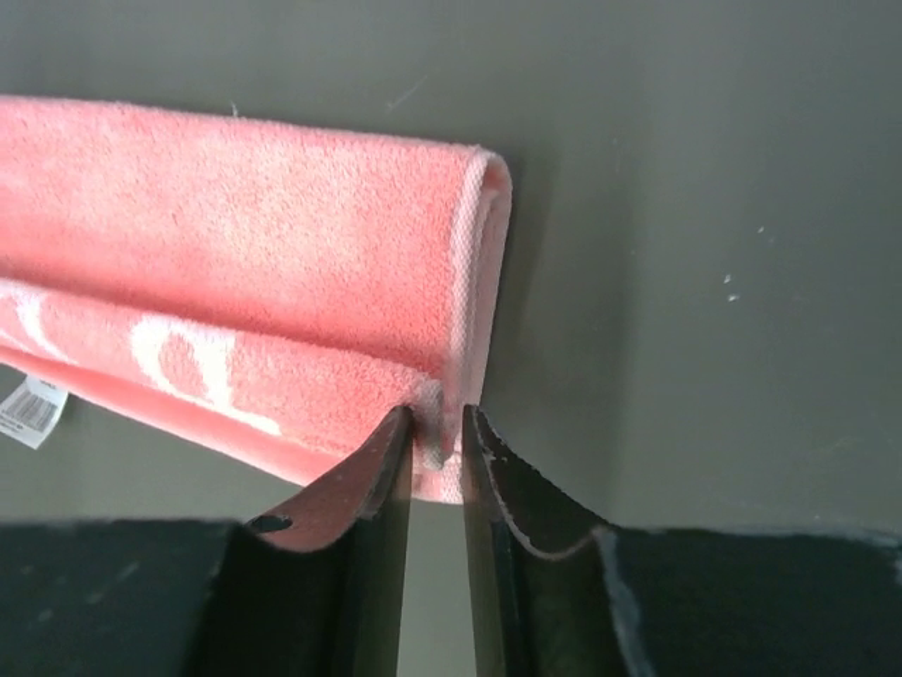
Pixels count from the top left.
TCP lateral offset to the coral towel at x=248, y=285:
0.063 metres to the left
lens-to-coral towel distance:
0.182 metres
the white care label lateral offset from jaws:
0.192 metres to the left
